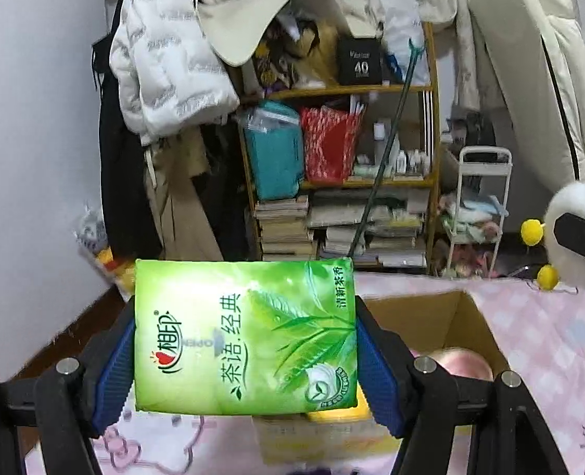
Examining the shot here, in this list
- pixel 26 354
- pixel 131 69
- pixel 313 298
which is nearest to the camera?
pixel 313 298

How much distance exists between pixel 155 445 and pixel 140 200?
84.7 cm

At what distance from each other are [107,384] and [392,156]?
1.156 meters

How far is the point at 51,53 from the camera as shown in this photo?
76.4 cm

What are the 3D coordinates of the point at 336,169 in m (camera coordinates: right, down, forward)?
(0.152, -0.227, 1.072)

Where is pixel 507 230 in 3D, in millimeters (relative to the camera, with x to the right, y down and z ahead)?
(1056, -13, 1309)

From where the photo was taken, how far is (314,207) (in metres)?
1.190

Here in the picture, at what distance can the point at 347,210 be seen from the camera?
3.813ft

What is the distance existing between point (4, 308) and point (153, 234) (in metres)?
0.608

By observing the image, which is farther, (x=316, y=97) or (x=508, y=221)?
(x=508, y=221)

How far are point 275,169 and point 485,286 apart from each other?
2.453 feet

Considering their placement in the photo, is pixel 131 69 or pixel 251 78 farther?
pixel 251 78

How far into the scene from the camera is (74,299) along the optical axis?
3.294 ft

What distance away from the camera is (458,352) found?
0.877ft

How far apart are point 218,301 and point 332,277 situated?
3.6 centimetres

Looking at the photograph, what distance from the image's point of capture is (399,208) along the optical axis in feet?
3.840

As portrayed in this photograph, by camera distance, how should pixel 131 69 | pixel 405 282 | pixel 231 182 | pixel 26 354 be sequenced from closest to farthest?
pixel 405 282 → pixel 131 69 → pixel 26 354 → pixel 231 182

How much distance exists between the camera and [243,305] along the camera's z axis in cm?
9.5

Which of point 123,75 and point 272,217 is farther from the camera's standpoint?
point 272,217

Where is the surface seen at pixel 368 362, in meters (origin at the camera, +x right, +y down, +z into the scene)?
(0.024, 0.038, 0.090)

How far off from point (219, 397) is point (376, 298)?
281 millimetres

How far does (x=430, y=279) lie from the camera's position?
0.561 meters

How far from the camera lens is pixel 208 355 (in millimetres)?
90
